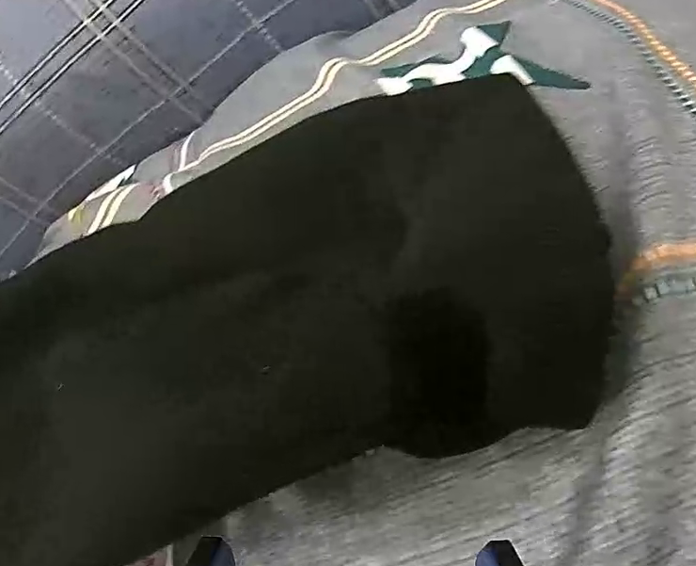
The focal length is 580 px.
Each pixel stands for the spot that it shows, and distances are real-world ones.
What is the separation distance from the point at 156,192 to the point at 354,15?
19.5 cm

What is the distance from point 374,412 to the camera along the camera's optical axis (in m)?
0.140

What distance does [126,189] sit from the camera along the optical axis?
322mm

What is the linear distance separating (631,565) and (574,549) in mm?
15

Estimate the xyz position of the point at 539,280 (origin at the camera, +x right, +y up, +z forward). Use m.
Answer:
(0.046, 0.002, 0.136)

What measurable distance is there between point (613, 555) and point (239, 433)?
0.099 meters

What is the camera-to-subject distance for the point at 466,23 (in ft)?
0.880

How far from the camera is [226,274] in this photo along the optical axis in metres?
0.192

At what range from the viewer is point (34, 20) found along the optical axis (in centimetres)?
34.6

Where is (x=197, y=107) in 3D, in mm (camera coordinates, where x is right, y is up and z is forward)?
(-109, 133, 407)

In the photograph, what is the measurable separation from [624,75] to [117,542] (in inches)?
9.54

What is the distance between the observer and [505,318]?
134mm

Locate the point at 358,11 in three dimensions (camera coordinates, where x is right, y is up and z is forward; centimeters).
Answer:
(0.7, 19.6, 38.3)

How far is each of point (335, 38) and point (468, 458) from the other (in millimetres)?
303

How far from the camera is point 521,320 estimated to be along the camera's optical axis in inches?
5.24

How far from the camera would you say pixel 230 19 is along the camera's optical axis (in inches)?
14.58

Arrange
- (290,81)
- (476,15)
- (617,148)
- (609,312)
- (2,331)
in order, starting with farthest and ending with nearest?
1. (290,81)
2. (476,15)
3. (2,331)
4. (617,148)
5. (609,312)

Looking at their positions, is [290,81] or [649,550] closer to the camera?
[649,550]

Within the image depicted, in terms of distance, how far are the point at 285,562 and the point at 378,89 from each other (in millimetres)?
203

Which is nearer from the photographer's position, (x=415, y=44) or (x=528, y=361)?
(x=528, y=361)

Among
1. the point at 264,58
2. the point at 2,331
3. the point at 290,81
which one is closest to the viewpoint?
the point at 2,331

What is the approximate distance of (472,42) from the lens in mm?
251

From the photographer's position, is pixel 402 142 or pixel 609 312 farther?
pixel 402 142
